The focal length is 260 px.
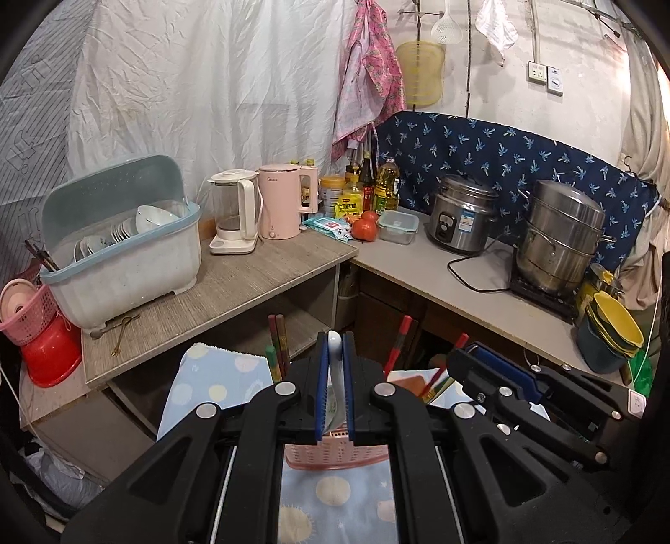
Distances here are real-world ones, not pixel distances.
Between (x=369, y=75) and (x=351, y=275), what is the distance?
92.8 centimetres

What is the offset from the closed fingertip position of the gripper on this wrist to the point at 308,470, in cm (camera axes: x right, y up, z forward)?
(-3.9, -25.7, 16.5)

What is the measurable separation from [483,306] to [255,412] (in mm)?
706

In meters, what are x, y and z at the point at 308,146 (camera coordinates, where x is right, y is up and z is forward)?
(-0.111, 0.520, 0.980)

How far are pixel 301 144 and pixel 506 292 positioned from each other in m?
0.933

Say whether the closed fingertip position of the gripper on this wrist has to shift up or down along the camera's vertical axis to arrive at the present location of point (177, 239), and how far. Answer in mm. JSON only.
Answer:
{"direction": "up", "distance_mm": 101}

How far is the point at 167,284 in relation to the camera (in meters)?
0.488

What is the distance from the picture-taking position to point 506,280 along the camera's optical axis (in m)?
0.745

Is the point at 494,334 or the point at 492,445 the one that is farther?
the point at 494,334

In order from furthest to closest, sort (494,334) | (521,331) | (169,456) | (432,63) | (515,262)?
(432,63)
(515,262)
(494,334)
(521,331)
(169,456)

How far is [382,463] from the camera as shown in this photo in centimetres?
30.6

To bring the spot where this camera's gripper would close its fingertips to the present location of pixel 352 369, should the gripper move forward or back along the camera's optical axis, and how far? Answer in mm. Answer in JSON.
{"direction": "back", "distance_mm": 41}

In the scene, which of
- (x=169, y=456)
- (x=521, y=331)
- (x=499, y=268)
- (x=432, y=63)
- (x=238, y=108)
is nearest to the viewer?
(x=169, y=456)

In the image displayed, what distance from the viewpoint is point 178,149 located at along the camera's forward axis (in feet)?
1.922

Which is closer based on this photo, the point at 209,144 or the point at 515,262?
the point at 209,144

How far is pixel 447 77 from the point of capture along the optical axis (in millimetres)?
899

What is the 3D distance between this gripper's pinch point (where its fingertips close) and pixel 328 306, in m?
0.818

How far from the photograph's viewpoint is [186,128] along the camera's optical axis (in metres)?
0.574

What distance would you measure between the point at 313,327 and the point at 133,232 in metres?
0.713

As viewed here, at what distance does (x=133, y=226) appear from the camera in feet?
1.654

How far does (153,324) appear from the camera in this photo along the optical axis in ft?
1.436

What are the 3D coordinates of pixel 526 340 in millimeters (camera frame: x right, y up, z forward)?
(485, -173, 504)

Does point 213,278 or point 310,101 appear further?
point 310,101

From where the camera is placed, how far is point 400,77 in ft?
3.176

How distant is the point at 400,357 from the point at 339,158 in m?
0.943

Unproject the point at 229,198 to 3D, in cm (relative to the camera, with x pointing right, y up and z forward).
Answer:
(-33.3, 23.1, 74.4)

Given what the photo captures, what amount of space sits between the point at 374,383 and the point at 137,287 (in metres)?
0.546
